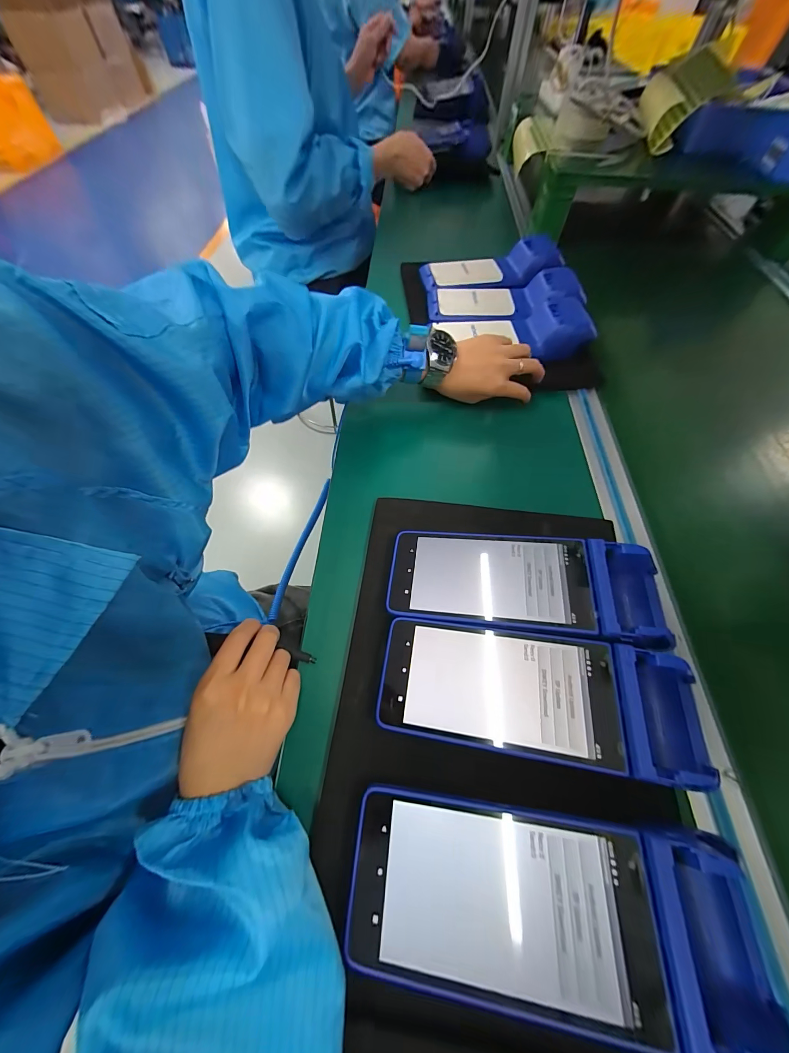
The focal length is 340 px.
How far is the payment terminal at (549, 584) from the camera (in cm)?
28.5
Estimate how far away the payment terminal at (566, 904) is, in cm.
19.5
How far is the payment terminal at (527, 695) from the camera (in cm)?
24.6
